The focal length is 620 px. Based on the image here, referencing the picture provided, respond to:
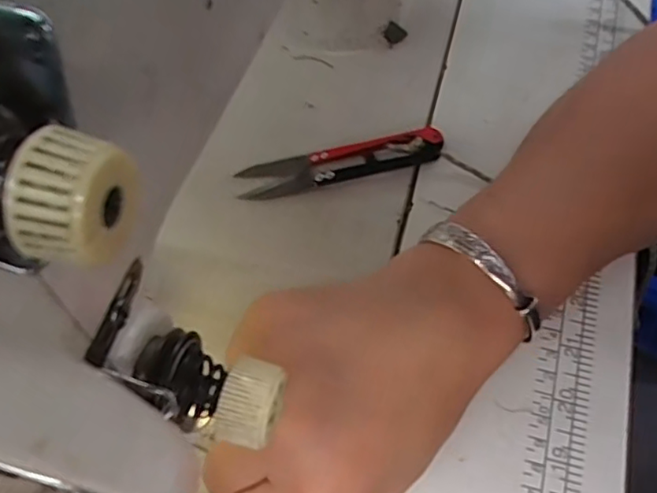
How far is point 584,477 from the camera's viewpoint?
0.253m

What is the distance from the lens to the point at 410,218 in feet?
1.027

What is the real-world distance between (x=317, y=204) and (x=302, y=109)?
64 mm

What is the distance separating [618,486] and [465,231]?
124 millimetres

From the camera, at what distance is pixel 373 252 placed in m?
0.304

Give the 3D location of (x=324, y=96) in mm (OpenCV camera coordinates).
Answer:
(-2, -85, 349)

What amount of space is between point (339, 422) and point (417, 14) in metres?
0.266

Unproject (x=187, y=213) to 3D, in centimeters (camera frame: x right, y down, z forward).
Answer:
(-7.1, -1.6, 31.0)

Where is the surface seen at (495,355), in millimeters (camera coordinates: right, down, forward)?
(60, 39, 223)

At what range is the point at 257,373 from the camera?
145 mm

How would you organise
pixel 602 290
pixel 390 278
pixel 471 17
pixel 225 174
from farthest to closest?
pixel 471 17, pixel 225 174, pixel 602 290, pixel 390 278

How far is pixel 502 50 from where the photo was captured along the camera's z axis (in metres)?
0.359

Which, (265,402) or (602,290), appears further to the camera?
(602,290)

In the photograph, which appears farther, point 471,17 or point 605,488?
point 471,17

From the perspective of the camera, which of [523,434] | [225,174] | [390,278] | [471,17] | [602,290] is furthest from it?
[471,17]

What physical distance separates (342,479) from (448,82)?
0.235 m

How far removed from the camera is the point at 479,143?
328 millimetres

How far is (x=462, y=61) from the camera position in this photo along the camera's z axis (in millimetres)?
351

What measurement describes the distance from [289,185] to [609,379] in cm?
17.5

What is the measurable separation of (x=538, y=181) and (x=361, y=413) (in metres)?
0.116

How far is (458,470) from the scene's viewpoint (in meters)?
0.256

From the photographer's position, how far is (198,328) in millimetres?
286
